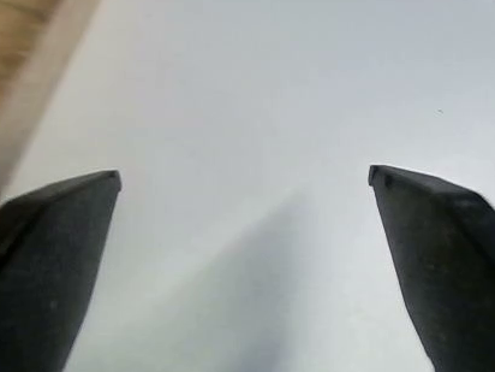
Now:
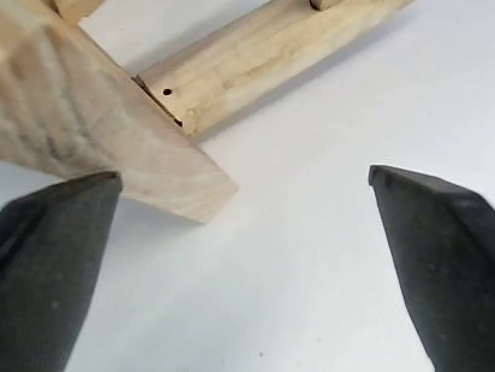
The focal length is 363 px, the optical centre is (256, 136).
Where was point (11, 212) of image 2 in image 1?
on the gripper
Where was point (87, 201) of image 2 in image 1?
on the gripper
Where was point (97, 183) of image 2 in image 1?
on the gripper
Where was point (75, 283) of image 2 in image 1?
on the gripper
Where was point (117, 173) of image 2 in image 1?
on the gripper
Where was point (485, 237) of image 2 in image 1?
on the gripper
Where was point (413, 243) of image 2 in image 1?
on the gripper
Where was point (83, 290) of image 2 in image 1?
on the gripper
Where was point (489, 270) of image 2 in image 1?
on the gripper
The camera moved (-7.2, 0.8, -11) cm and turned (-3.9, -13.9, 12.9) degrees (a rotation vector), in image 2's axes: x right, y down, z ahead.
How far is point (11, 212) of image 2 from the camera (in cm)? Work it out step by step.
Same point in image 1: it moves with the camera, so can't triangulate
Estimated depth ≈ 6.7 cm
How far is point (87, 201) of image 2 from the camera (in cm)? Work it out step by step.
Same point in image 1: it moves with the camera, so can't triangulate
Estimated depth ≈ 8.0 cm
